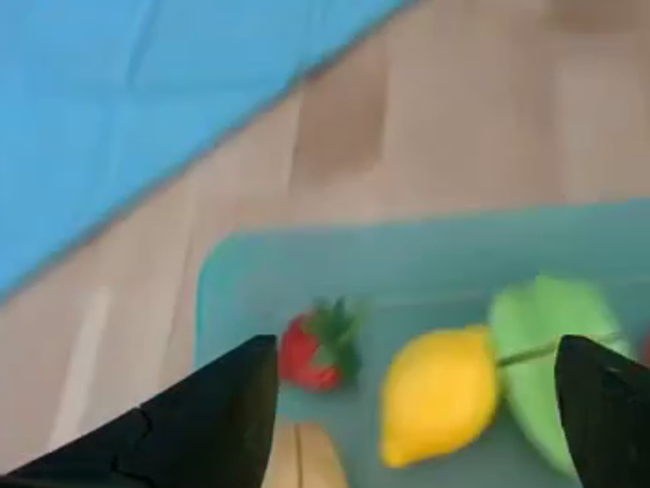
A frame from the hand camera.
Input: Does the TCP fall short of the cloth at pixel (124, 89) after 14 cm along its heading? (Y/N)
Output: Y
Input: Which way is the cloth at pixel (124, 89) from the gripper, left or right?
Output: Left
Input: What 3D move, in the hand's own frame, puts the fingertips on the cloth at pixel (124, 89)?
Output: Left: 15.2 cm, up: 3.0 cm, forward: 26.1 cm
